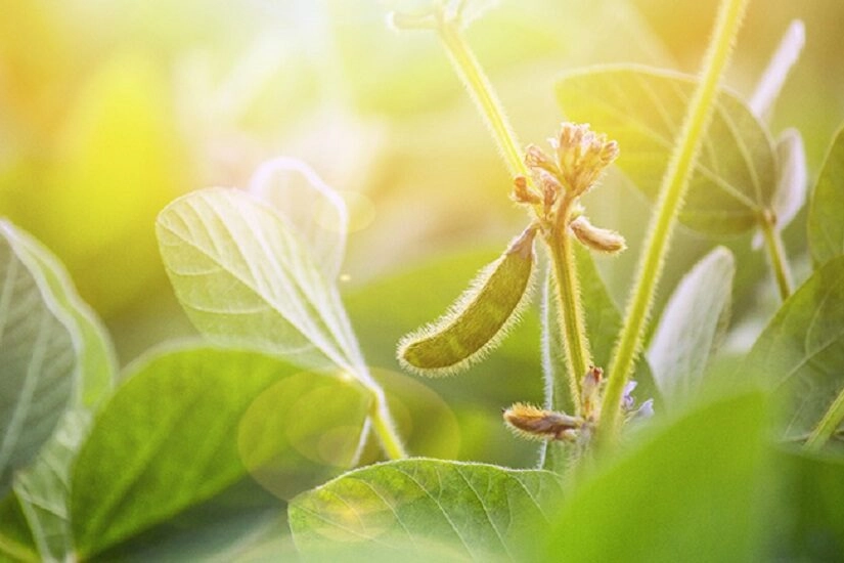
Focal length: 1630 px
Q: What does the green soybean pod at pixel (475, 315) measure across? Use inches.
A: around 0.5in
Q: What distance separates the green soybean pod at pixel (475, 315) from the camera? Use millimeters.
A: around 314mm
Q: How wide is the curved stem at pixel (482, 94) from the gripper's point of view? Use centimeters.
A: around 0.4cm
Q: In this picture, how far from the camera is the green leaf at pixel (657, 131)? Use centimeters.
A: around 40.6cm
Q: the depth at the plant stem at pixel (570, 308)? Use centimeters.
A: around 30.8cm
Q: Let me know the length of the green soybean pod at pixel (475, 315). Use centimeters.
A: around 3.6cm
